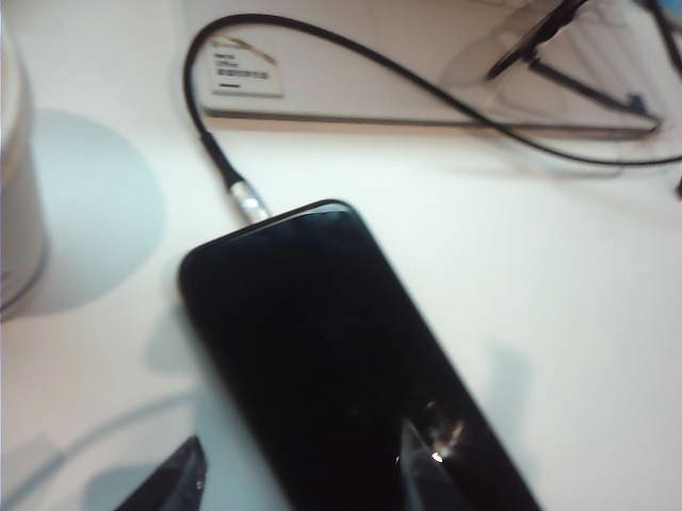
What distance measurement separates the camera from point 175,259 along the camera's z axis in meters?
0.180

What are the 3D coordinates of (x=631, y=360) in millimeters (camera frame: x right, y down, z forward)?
(141, 52, 244)

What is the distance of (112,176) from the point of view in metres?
0.181

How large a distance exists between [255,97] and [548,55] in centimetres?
19.1

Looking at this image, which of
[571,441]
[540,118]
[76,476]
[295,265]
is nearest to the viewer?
[76,476]

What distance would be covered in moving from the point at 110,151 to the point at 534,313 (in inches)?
7.75

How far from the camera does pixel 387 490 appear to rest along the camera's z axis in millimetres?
170

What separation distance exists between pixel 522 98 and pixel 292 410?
0.701 ft

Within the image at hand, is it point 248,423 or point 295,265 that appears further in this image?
point 295,265

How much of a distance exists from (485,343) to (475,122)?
11.7 centimetres

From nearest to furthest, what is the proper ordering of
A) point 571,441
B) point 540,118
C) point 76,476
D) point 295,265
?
point 76,476
point 295,265
point 571,441
point 540,118

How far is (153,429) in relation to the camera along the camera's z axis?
16.0cm

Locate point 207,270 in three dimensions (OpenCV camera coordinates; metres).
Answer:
(-0.051, 0.005, 0.173)

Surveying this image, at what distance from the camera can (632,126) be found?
30.5 cm

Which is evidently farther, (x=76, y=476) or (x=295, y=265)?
(x=295, y=265)

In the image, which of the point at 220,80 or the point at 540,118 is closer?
the point at 220,80

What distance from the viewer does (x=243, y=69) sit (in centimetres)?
21.1

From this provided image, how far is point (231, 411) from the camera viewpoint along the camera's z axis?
0.556 ft

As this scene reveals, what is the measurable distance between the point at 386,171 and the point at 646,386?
167mm

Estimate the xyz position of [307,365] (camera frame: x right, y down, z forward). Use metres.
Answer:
(-0.015, 0.039, 0.175)

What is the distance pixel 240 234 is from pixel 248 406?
0.062 meters

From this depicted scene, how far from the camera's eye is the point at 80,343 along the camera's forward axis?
0.525 ft

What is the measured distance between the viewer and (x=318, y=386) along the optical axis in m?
0.174
